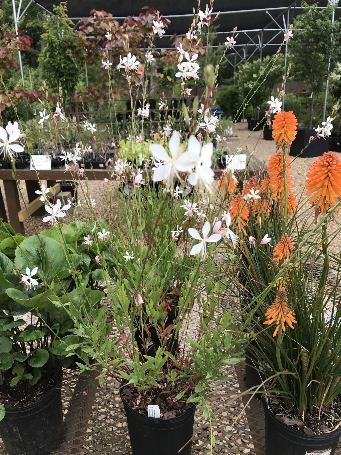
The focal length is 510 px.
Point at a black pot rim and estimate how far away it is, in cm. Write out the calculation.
Location: (152, 418)
Edge pixels: (121, 399), (185, 418)
Span in the image = √((185 - 121)² + (418 - 399)²) = 67 px
True span ≈ 20.6 cm
Depth = focal length · true span / span in the image = 510 · 20.6 / 67 = 156.8 cm
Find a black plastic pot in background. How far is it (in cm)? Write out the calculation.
Location: (310, 146)
Edge pixels: (292, 142), (328, 146)
Span in the image = √((328 - 292)² + (146 - 142)²) = 36 px
True span ≈ 33.9 cm
Depth = focal length · true span / span in the image = 510 · 33.9 / 36 = 480.2 cm
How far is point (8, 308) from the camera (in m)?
1.702
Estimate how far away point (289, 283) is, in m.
1.582
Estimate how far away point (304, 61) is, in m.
4.860
